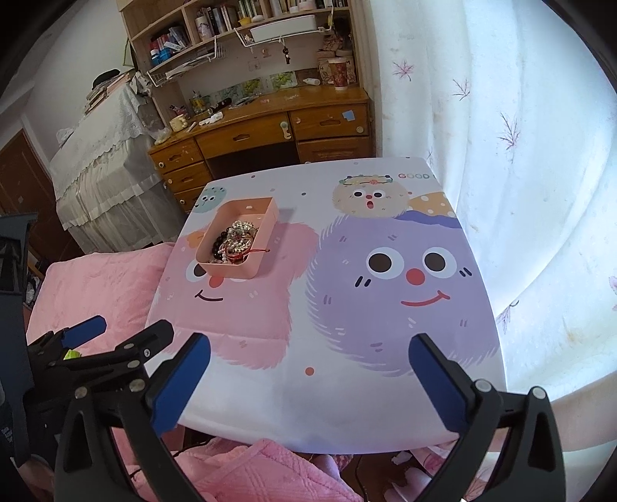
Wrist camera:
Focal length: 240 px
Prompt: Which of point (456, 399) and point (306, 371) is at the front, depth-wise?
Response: point (456, 399)

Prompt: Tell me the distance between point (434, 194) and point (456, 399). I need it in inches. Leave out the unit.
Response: 20

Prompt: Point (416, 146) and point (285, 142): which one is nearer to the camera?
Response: point (416, 146)

